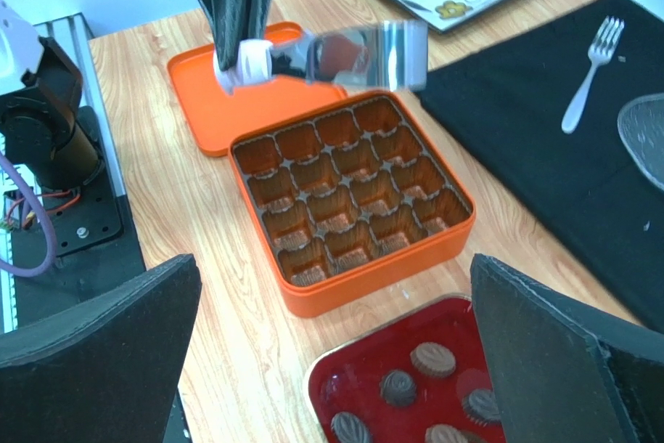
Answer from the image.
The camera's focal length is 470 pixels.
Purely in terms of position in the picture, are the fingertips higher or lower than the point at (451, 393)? higher
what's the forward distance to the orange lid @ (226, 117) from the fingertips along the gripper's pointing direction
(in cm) 35.7 cm
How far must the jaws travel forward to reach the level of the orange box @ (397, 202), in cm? 21.1 cm
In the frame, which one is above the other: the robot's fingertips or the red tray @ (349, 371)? the robot's fingertips
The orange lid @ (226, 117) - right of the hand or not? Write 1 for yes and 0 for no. 0
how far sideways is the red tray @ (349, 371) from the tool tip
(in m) right: 0.012 m
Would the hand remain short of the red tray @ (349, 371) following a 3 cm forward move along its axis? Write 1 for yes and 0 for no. 1
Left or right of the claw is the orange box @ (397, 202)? right
